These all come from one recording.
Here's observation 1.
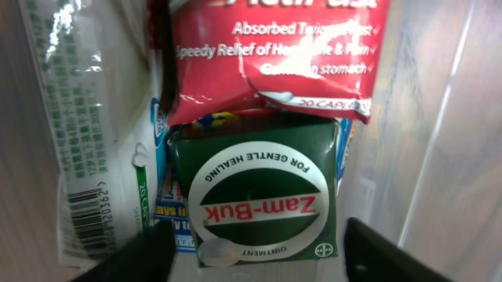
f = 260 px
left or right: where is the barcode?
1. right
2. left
2
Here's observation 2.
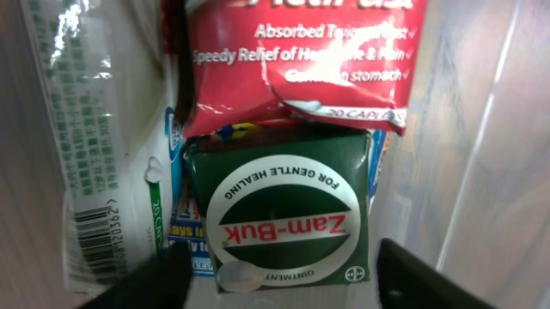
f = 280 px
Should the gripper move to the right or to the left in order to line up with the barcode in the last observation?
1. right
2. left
2
